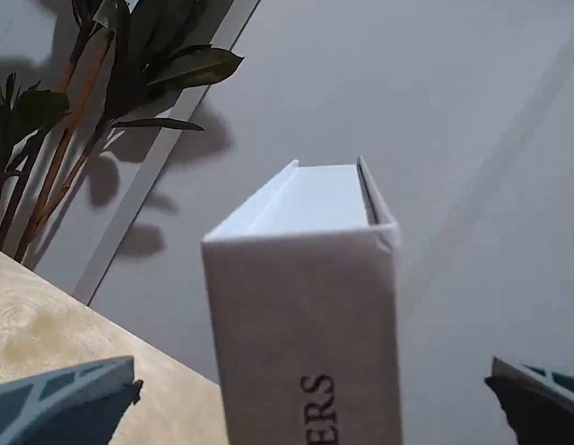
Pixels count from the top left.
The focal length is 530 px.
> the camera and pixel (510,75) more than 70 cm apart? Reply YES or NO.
YES.
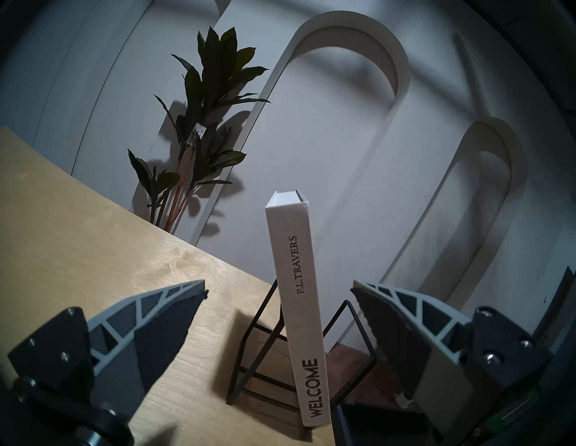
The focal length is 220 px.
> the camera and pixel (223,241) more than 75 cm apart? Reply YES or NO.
YES.
